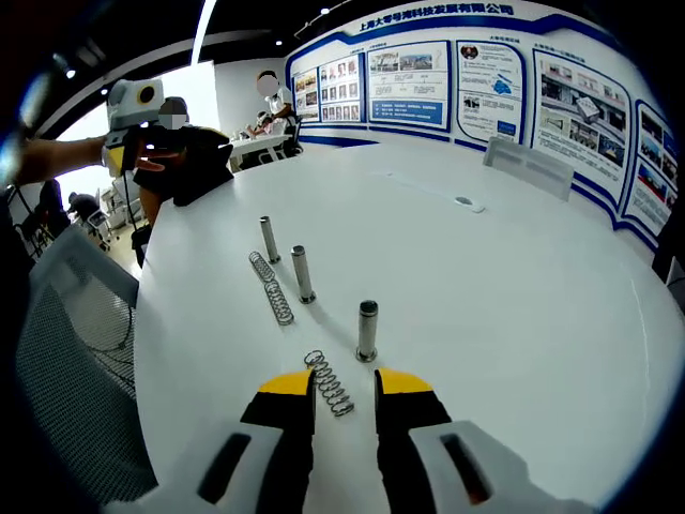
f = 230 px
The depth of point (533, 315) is 17.9 cm.
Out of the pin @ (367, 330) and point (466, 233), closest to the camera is the pin @ (367, 330).
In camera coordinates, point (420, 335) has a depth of 17.9 cm.
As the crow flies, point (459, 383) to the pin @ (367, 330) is 8.7 cm.
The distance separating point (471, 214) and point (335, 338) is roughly 34.0 cm.
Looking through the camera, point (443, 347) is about 16.6 cm away.
